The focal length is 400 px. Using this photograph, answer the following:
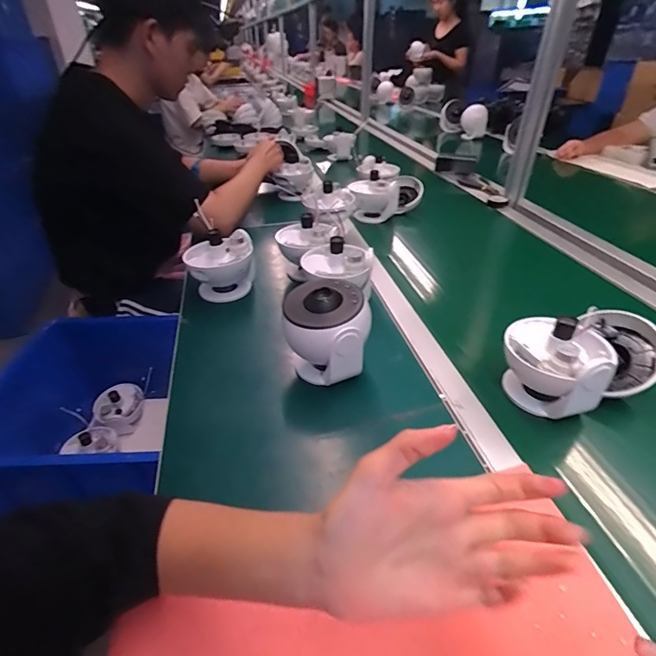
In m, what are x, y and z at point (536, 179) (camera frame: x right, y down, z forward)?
(0.784, -0.558, 1.516)

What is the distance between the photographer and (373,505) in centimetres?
22.2

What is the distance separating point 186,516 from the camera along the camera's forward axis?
28.2 centimetres

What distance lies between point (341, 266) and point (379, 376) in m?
0.20

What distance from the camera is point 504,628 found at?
0.991 ft

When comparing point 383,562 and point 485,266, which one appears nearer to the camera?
point 383,562

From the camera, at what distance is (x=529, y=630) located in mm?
304

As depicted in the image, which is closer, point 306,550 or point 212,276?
point 306,550

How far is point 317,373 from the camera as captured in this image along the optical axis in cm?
55.6

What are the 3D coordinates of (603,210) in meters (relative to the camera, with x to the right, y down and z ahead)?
(1.038, -0.442, 1.525)

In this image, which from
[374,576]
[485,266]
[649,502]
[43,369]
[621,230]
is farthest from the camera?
[621,230]

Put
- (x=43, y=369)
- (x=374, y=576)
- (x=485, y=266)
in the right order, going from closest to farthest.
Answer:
(x=374, y=576) → (x=43, y=369) → (x=485, y=266)

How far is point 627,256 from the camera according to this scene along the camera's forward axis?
92.5 centimetres

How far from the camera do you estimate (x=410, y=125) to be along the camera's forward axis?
2.58 m

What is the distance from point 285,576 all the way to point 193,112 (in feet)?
7.17

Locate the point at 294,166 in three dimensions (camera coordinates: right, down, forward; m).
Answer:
(-0.092, -0.444, 1.111)

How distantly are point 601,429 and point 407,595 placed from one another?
870 millimetres

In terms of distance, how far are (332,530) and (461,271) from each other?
4.141 ft

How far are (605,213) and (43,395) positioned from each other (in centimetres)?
191.3

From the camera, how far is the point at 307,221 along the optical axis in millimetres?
743

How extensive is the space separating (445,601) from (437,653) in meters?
0.10

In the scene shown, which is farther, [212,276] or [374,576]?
[212,276]

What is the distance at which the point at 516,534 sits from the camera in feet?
0.75
